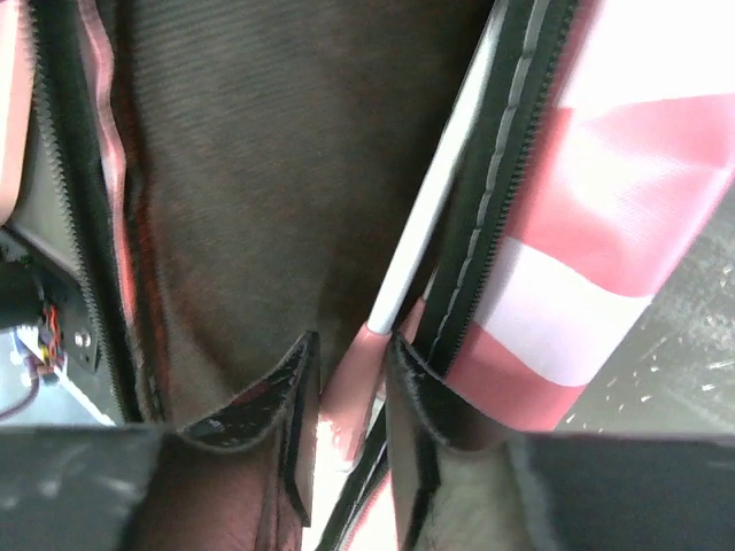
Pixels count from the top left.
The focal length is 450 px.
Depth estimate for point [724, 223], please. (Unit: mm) Roughly 165mm.
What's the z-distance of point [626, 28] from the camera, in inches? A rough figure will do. Around 4in.
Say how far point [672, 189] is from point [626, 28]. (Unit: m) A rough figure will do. Around 0.04m, point to point.
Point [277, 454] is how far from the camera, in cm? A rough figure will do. It's about 7cm away.
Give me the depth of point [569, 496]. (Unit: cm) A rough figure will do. 3cm from the camera.
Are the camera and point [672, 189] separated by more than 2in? Yes.
